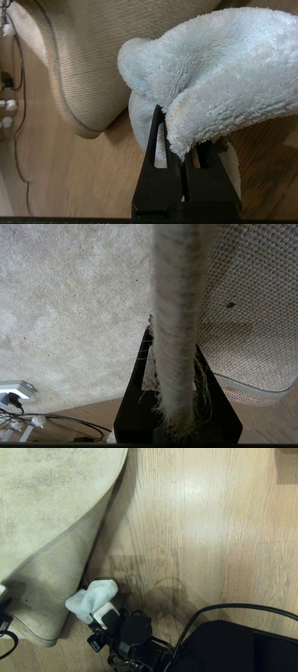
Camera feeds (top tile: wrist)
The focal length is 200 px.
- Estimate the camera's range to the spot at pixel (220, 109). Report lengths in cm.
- I'd say 8.0 cm.
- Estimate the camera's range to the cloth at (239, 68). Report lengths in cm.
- I'd say 7.9 cm.
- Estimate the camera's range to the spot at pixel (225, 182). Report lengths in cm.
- I'd say 7.3 cm.
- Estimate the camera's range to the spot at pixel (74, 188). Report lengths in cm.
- I'd say 55.1 cm.
